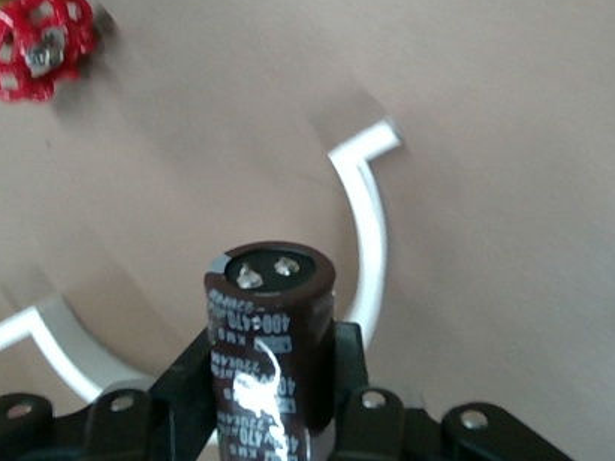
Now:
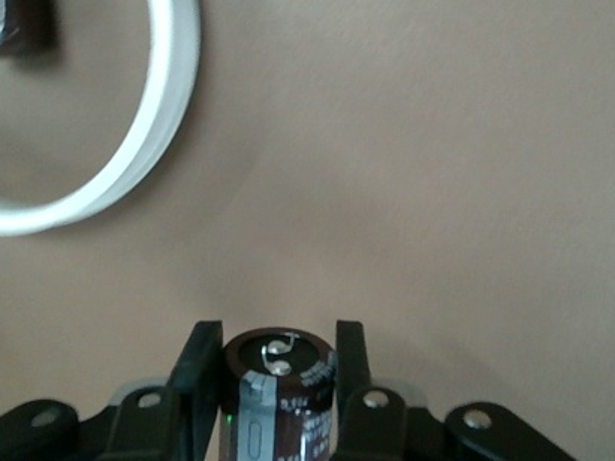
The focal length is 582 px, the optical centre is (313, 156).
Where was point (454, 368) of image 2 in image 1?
out of view
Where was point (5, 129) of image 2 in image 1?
[149, 302]
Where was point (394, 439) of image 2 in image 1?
on the gripper
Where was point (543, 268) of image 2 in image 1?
out of view
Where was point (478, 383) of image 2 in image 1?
out of view
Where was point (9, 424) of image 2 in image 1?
on the gripper
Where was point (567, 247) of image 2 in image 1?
out of view
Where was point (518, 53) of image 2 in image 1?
out of view
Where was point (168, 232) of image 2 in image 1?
hidden
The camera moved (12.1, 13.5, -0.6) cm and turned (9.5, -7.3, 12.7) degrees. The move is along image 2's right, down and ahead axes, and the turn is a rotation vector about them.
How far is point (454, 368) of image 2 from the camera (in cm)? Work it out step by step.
Match in image 1: out of view, so can't triangulate
Depth by eye ≈ 22.0 cm
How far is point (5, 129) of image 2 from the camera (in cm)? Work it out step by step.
Match in image 1: (149, 302)
Lens distortion: small
With the camera's turn undone = (149, 302) rotated by (-9.5, 7.3, -12.7) degrees = (267, 431)
Shift in y = 431 - 129 = 302 px
Pixels from centre = 431 - 156 = 275 px
Depth = (focal length * move down - pixels from centre * move ahead) / shift = (582 * 13.5 - 275 * (-0.6)) / 302 = (7857 - (-165)) / 302 = 8022 / 302 = 26.6 cm
